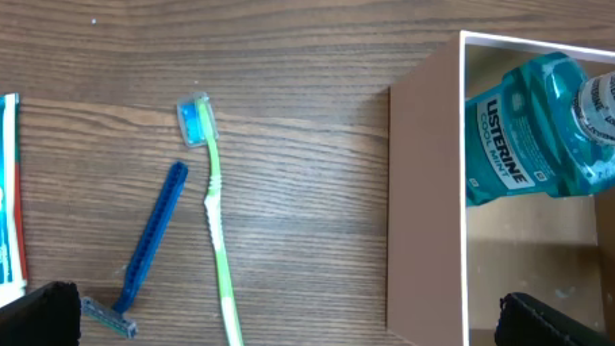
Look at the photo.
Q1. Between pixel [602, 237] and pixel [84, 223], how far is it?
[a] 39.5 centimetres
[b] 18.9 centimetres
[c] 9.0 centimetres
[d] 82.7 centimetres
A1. a

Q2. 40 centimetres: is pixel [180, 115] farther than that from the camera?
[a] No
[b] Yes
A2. a

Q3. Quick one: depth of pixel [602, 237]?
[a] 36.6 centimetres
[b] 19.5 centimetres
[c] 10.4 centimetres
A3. a

